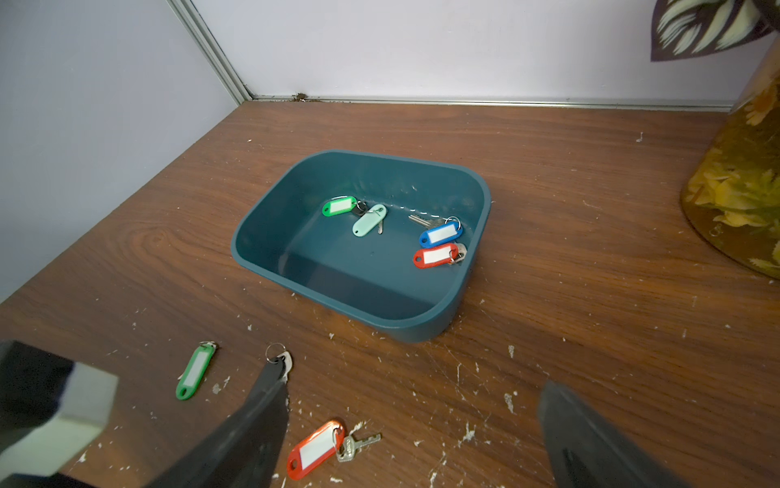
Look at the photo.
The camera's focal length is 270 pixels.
Prompt: Does a rightward nudge carry the green key tag at (201, 356) toward the centre or away from the centre of the image?
Response: Toward the centre

Prompt: Of the two upright gridlines in a rule-of-thirds overlay, which one, left or right, is closer to the green key tag at (201, 356)?
Response: Left

